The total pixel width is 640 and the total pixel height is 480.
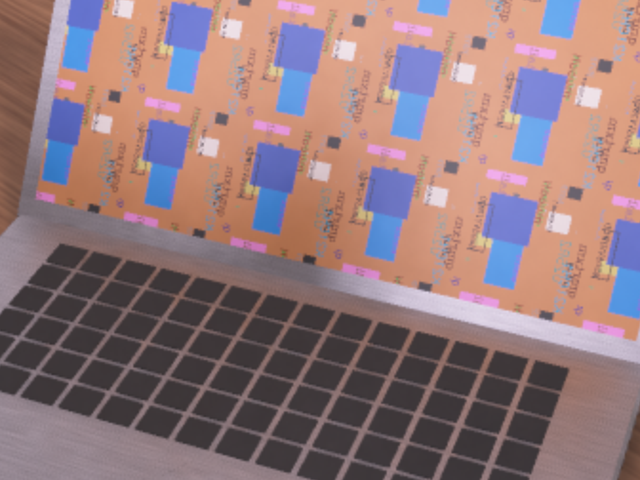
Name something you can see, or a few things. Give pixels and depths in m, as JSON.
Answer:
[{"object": "laptop", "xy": [320, 244], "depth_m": 0.733}]

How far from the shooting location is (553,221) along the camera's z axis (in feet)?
2.303

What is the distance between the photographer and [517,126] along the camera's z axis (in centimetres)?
70.5

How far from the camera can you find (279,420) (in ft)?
2.149

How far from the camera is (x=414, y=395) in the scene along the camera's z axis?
2.197ft

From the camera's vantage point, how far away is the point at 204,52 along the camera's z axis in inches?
29.40

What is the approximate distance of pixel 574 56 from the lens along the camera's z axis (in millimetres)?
697

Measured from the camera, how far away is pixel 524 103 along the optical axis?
70.4 centimetres

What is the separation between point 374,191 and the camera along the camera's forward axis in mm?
725
